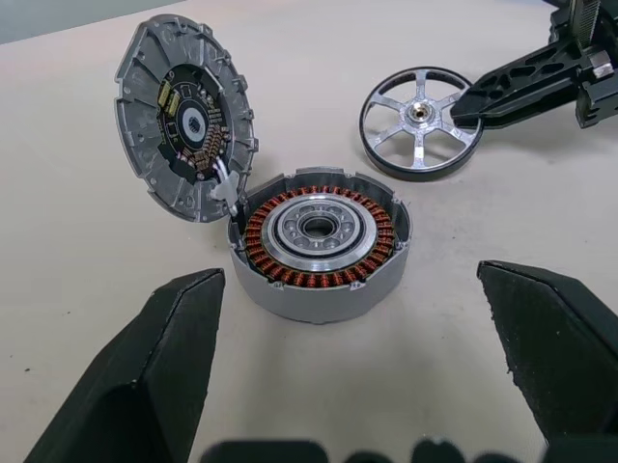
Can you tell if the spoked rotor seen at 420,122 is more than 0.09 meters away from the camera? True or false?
True.
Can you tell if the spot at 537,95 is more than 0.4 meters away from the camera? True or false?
False.
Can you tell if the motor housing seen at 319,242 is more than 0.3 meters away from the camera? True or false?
False.
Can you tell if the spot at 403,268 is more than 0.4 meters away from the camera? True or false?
False.
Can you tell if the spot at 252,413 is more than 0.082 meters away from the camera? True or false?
True.
